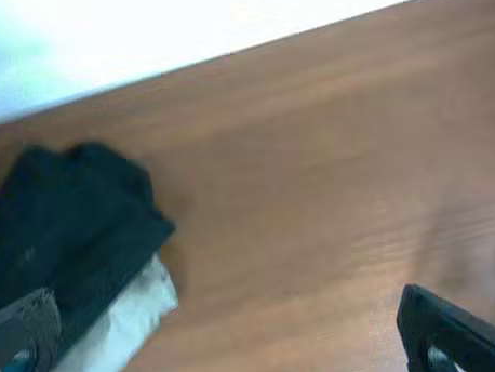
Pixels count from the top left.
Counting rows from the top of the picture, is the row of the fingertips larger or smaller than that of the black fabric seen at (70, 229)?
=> Larger.
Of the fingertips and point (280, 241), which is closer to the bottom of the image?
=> The fingertips.
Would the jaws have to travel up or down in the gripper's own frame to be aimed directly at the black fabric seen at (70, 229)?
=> Down.
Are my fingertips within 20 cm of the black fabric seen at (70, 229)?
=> No.
